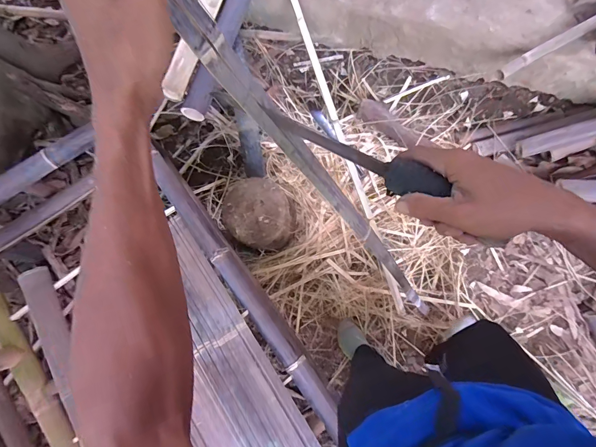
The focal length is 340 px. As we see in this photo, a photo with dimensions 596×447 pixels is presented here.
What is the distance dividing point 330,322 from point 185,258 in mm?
593

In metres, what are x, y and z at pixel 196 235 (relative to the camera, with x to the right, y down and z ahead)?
(-0.319, 0.037, 1.071)

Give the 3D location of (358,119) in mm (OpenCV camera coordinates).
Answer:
(264, -453, 1466)

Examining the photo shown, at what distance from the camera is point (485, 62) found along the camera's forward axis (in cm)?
131.7

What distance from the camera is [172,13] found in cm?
28.0

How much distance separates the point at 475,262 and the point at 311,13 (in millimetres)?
1216

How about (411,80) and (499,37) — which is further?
(411,80)

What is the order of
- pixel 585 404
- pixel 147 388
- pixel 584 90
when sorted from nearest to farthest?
pixel 147 388, pixel 585 404, pixel 584 90

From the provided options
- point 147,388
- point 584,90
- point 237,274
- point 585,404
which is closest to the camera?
point 147,388

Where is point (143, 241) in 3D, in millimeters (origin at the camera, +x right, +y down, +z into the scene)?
(-109, 13, 244)

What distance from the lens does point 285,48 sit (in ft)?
4.952

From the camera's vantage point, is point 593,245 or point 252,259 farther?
point 252,259

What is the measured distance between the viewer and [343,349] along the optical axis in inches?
50.62

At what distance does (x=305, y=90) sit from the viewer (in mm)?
1537

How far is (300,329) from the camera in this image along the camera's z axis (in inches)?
51.49

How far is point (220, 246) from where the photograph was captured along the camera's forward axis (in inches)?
41.63

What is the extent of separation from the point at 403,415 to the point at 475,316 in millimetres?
942

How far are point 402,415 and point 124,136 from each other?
0.482 metres

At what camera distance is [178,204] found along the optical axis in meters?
1.082

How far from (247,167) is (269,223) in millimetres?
351

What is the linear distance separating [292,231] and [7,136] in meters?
1.162

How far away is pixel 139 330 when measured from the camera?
0.230 meters

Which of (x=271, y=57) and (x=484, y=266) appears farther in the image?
(x=271, y=57)
